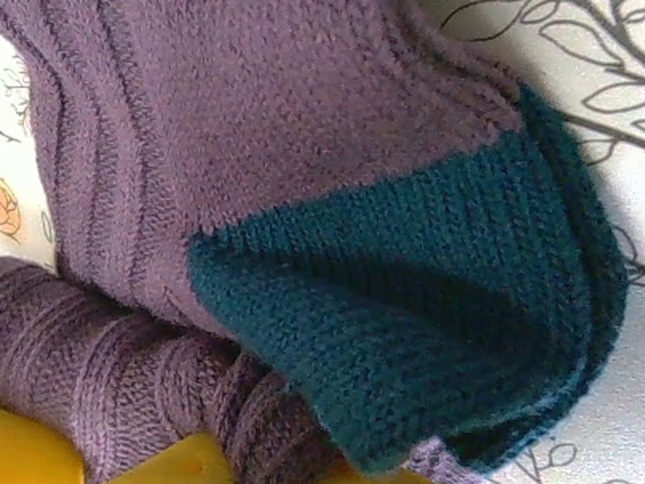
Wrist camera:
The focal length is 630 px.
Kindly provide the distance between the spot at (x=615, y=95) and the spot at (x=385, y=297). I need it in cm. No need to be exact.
Roughly 3 centimetres in a straight line.
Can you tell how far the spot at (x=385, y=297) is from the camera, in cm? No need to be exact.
About 8 centimetres.
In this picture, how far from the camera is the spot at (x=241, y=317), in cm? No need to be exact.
It's about 8 centimetres away.
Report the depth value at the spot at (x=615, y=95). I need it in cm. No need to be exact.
It's roughly 7 centimetres from the lens.
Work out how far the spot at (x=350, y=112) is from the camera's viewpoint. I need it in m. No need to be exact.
Somewhere near 0.07 metres.
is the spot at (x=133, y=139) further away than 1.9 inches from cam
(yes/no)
Yes.
